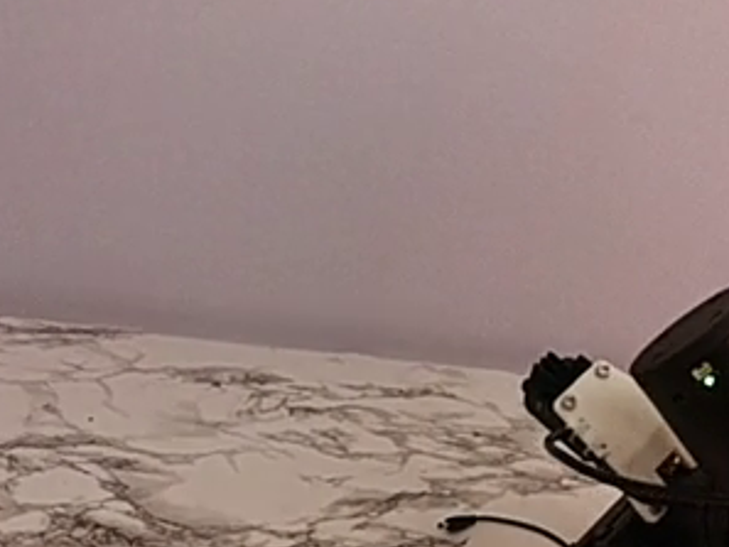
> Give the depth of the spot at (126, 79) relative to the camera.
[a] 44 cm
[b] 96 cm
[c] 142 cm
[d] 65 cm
d
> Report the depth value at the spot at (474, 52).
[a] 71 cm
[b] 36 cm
a
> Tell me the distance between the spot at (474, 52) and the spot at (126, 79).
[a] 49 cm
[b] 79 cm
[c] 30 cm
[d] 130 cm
c
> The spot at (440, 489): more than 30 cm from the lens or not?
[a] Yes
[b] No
a
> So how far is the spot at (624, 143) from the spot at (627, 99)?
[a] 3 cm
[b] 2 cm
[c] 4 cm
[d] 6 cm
c
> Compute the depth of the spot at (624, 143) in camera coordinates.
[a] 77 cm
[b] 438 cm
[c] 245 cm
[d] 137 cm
a
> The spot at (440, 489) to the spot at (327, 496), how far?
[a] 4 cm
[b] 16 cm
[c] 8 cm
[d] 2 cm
c
